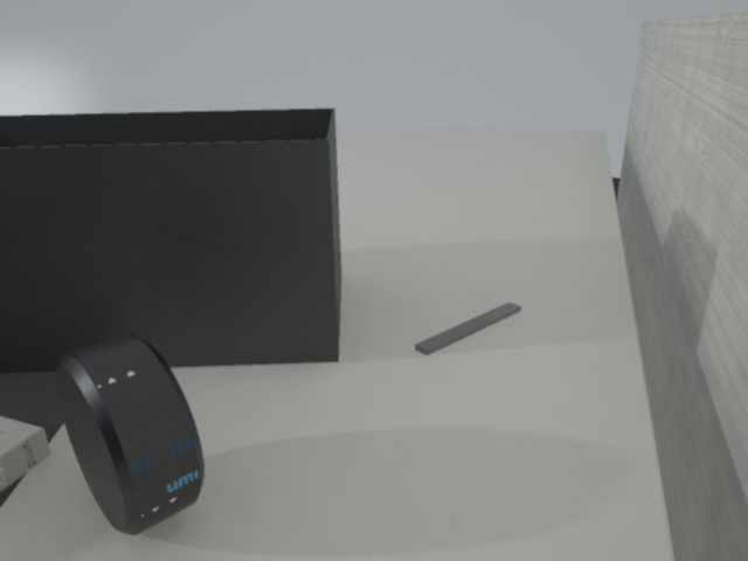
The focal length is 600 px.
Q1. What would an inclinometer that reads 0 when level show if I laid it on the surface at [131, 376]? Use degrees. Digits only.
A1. 27

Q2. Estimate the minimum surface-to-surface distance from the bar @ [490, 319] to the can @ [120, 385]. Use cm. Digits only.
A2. 18.6

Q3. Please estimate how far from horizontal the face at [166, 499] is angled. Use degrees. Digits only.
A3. 75

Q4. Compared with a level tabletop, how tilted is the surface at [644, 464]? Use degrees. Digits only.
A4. 0

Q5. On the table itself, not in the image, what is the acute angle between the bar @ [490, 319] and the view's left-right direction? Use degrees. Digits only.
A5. 41

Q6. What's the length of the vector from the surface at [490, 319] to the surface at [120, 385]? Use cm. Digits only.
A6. 28.9

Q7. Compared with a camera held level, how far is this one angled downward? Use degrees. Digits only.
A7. 23

